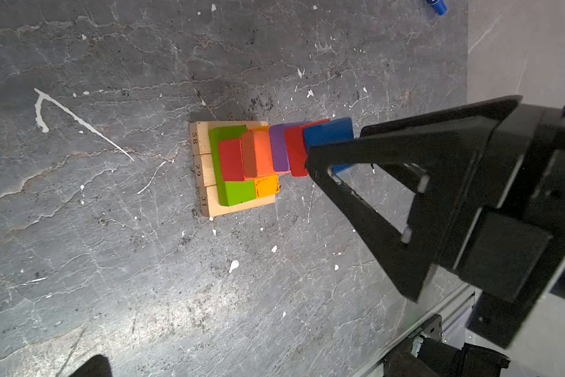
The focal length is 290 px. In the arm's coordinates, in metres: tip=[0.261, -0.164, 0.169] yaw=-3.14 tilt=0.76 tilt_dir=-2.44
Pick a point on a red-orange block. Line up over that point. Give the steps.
Red-orange block: pixel (256, 151)
Going straight down, the gripper lands at: (125, 276)
Gap right in the picture ≈ 0.065 m
Gap up in the picture ≈ 0.084 m
Picture right, in the arm's axes = (cos(yaw), sin(yaw)) = (cos(-3.14), sin(-3.14)) = (-1.000, -0.002)
Picture up, in the arm's axes = (-sin(yaw), cos(yaw)) = (0.002, -1.000)
Move = gap right × picture right + gap up × picture up = 0.065 × (-1.000, -0.002) + 0.084 × (0.002, -1.000) = (-0.065, -0.084) m
Target = tip + move = (0.261, -0.164) + (-0.065, -0.084) = (0.196, -0.248) m
Distance to move = √((-0.065)² + (-0.084)²) = 0.106 m
Lined up before the move (within 0.02 m)? 0.106 ≥ 0.02, so no
